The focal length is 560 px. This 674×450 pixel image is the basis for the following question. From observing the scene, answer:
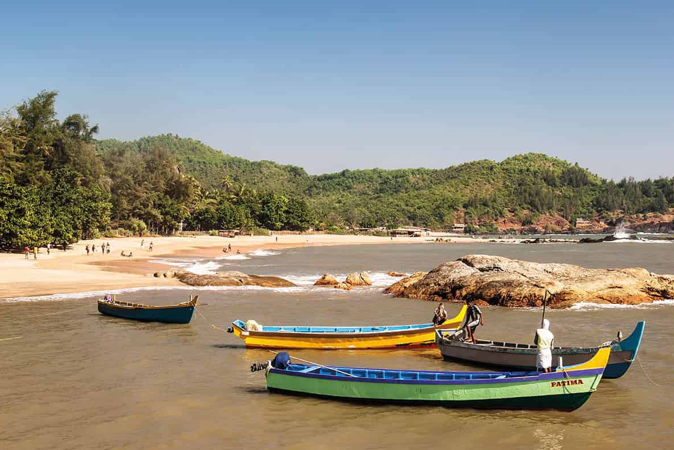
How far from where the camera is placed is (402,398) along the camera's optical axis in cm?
1361

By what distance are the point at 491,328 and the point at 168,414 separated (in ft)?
46.5

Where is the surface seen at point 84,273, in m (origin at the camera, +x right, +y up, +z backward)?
(-17.93, -3.44, -39.60)

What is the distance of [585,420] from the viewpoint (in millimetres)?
13057

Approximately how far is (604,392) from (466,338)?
427cm

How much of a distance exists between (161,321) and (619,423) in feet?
59.0

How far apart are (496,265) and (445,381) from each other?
18.4m

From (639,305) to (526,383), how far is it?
717 inches

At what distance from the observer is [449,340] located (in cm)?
1793

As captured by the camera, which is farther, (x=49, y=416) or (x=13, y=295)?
(x=13, y=295)

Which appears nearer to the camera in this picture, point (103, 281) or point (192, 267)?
point (103, 281)

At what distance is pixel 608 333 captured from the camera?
2174 centimetres

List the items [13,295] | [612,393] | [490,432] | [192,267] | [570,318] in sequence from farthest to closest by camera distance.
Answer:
[192,267]
[13,295]
[570,318]
[612,393]
[490,432]

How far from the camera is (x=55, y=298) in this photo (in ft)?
97.4

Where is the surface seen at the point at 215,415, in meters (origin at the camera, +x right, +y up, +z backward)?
(-2.90, -4.53, -13.30)

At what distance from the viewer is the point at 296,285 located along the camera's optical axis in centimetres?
3740

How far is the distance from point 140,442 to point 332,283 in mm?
25362

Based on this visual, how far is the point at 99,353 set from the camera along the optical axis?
18.9 meters

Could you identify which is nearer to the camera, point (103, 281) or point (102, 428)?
point (102, 428)

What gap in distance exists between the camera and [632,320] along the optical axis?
24.3m

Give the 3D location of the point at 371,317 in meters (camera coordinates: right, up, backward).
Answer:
(1.59, -4.25, -25.79)

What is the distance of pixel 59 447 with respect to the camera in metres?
11.3

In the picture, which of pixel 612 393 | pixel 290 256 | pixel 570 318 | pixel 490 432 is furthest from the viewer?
pixel 290 256
